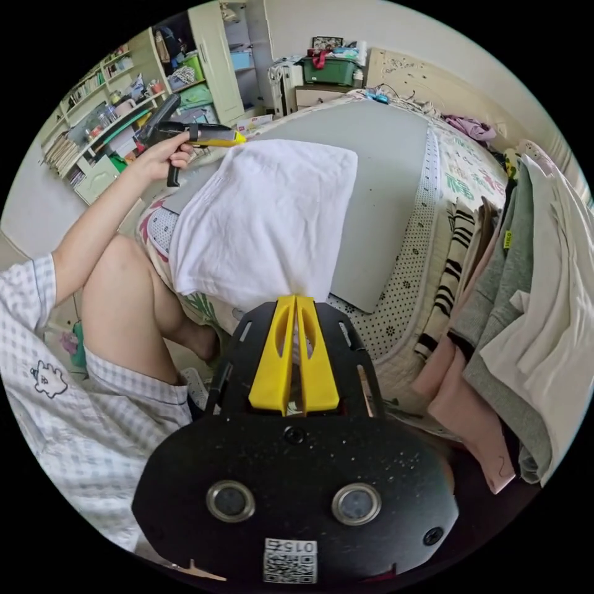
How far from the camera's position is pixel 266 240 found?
0.228m

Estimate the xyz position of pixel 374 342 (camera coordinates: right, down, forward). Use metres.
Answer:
(0.090, 0.049, 0.189)

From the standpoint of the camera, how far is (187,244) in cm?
24.9

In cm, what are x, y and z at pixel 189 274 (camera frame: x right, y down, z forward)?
(-16.8, -4.0, 23.8)

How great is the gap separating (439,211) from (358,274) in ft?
0.893

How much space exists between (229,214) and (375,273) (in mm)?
238

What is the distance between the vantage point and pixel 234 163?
0.303 m

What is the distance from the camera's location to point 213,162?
1.106 feet

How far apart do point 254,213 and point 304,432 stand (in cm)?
27.0

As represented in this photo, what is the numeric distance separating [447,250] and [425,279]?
0.108 m

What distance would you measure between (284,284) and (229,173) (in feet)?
0.988

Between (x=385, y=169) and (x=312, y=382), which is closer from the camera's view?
(x=312, y=382)

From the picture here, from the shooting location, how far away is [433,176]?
0.977 ft

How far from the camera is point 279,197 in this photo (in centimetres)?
25.5

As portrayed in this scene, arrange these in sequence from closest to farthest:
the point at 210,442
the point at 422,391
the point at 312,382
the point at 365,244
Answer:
the point at 210,442 → the point at 312,382 → the point at 422,391 → the point at 365,244

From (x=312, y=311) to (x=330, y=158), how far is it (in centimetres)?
36.4

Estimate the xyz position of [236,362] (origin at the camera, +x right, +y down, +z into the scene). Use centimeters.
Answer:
(-2.8, 2.8, 7.3)

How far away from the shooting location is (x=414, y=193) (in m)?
0.263

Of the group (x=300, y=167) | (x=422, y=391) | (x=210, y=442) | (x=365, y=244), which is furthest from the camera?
(x=300, y=167)

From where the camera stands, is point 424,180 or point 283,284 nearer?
point 283,284

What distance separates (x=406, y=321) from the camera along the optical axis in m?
0.190

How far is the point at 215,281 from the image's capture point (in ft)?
0.743
